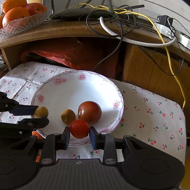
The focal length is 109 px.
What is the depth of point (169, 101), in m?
0.204
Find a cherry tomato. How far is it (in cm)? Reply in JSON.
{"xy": [79, 129], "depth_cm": 14.1}
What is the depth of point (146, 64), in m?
0.197
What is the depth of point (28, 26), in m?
0.216
